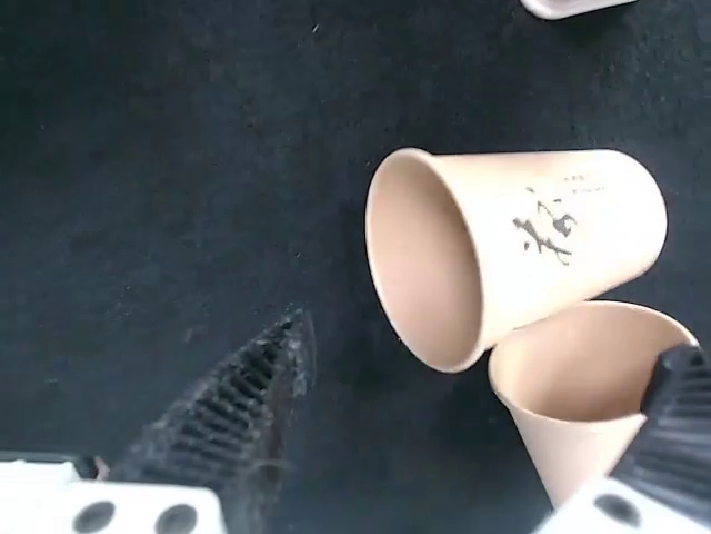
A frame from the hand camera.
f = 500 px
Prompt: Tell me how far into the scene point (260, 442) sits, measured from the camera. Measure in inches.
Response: 3.6 in.

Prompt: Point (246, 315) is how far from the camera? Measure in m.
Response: 0.193 m.

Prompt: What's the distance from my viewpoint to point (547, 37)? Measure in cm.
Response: 21.0 cm.

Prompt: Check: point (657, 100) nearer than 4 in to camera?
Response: No.

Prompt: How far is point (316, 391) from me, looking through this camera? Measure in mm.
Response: 207 mm.

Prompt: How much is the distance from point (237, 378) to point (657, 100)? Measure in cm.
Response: 23.1 cm.

